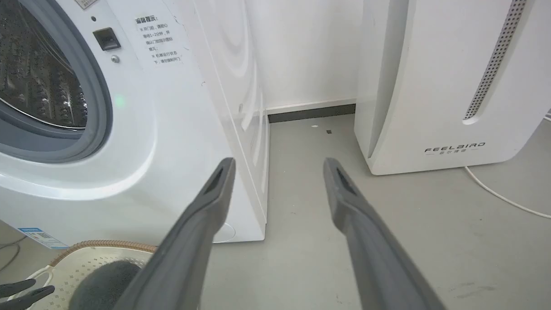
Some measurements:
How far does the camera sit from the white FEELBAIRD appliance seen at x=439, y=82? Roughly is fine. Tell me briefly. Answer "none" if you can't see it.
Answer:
The white FEELBAIRD appliance seen at x=439, y=82 sits about 0.41 metres away.
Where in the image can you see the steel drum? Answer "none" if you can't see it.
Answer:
x=27, y=82
